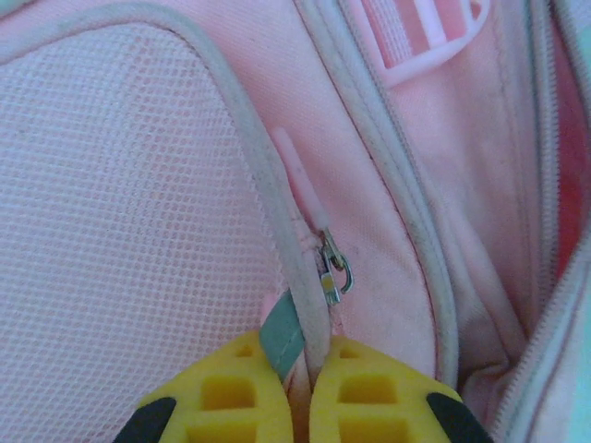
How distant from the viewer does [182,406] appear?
0.061m

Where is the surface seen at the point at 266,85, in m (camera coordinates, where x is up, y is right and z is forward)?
(0.035, -0.008, 0.094)

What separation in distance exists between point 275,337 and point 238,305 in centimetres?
2.0

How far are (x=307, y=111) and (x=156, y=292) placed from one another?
0.060m

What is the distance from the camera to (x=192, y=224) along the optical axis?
0.093 m

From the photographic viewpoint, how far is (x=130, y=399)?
3.58 inches

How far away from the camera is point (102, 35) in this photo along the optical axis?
0.091 meters

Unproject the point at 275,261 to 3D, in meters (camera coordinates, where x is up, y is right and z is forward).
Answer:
(-0.010, -0.005, 0.090)

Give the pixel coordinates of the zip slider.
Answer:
[332, 268]

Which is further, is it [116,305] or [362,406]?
[116,305]

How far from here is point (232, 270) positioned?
3.66 inches

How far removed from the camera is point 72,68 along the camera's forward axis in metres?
0.091

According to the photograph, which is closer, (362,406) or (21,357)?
(362,406)

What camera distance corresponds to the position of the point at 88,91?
0.091 m

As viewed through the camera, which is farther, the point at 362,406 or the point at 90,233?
the point at 90,233

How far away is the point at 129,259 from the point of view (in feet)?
0.301

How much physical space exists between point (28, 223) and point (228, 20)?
0.237 ft
